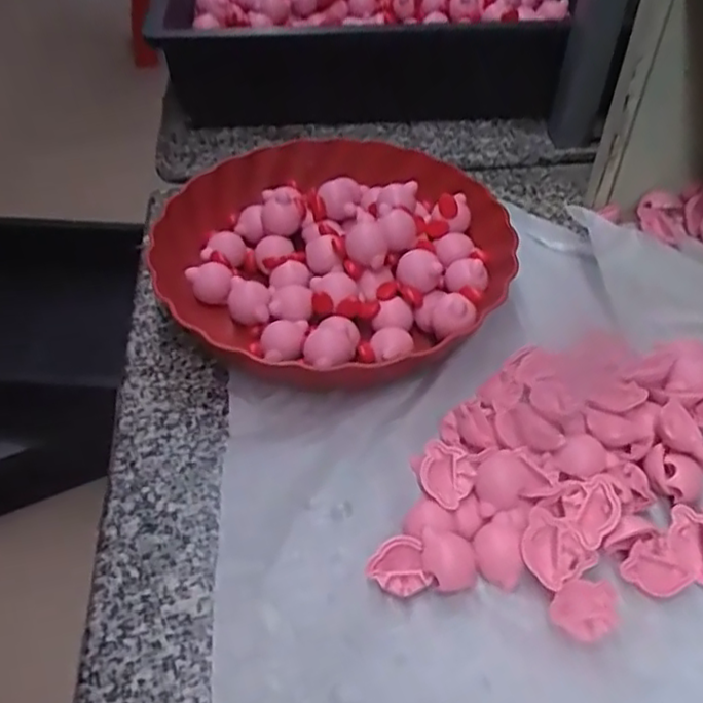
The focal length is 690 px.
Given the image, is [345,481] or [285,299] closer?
[345,481]

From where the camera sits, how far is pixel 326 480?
39.2 centimetres

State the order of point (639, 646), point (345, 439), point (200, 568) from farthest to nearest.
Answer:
point (345, 439) → point (200, 568) → point (639, 646)

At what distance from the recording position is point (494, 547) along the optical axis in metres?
0.355

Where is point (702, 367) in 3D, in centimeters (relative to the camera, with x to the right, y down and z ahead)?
(20.9, 1.0, 41.2)

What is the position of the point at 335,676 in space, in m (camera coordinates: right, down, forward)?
(-0.007, 0.152, 0.322)

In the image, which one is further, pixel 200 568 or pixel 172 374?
pixel 172 374

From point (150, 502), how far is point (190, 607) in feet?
0.228

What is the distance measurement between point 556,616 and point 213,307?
303 millimetres

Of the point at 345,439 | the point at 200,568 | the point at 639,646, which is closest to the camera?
the point at 639,646

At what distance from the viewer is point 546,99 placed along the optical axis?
0.673m

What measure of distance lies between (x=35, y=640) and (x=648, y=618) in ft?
4.562

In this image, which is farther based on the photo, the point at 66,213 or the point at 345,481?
the point at 66,213

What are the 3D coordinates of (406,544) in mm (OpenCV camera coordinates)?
(28, 98, 351)

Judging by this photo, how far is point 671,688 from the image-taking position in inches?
12.39

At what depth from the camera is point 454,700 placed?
312mm

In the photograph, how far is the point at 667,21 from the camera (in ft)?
1.451

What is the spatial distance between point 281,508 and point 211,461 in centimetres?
5.7

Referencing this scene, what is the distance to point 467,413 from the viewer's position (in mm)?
391

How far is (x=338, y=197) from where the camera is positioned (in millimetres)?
524

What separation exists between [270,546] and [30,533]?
1.178m

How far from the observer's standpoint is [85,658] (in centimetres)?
33.1

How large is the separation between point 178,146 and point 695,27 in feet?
1.433
